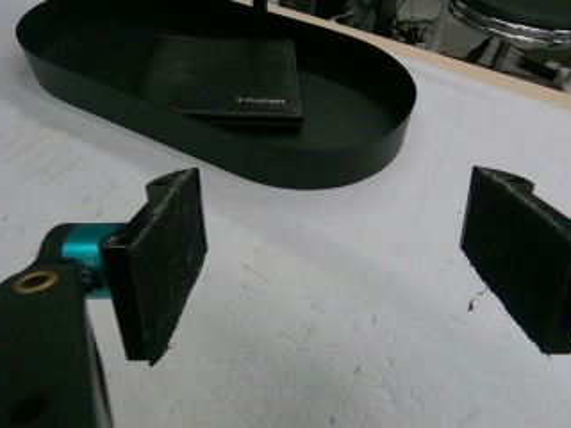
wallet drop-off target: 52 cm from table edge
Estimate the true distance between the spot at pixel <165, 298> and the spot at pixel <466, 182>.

0.212 m

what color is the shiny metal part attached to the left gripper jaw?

It's teal blue.

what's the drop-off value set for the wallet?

The wallet drop-off is set at 52 cm from the table edge.

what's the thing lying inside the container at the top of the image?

It's a black wallet.

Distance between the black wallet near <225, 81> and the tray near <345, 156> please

0.114 m

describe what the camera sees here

Two dark gripper jaws are open over a white surface, with a rounded black tray holding a wallet just beyond them.

